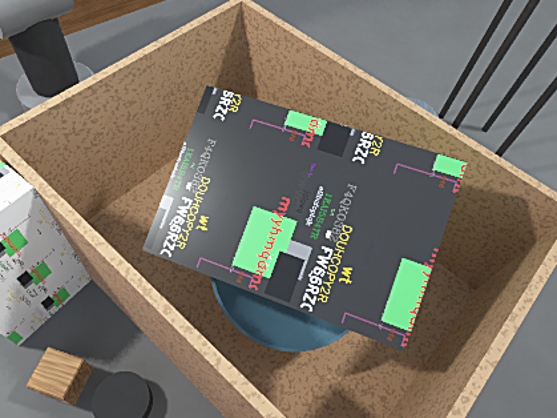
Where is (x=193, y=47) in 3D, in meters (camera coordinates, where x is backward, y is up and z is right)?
(-0.468, 0.171, -0.090)

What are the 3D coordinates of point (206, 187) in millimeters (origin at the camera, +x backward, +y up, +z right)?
(-360, 18, -59)

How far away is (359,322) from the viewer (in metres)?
0.327

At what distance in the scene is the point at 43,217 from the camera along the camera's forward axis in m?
0.354

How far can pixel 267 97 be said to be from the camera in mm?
555

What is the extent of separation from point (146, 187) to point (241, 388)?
0.336m

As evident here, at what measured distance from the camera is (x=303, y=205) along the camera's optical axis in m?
0.348

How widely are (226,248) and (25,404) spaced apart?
0.250 metres

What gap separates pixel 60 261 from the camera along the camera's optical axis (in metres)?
0.405

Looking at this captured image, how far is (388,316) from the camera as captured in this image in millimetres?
325

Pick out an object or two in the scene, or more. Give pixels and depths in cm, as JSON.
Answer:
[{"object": "cap", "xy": [122, 402], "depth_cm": 38.7}, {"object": "book", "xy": [307, 213], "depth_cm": 34.6}, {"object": "block", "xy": [60, 376], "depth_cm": 38.0}]

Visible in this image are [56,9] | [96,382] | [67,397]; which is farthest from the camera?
[56,9]

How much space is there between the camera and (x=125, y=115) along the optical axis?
450 mm

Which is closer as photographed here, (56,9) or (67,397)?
(67,397)

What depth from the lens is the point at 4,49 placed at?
1.861 metres

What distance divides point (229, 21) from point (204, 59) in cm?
4.8

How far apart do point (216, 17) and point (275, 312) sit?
0.311 metres
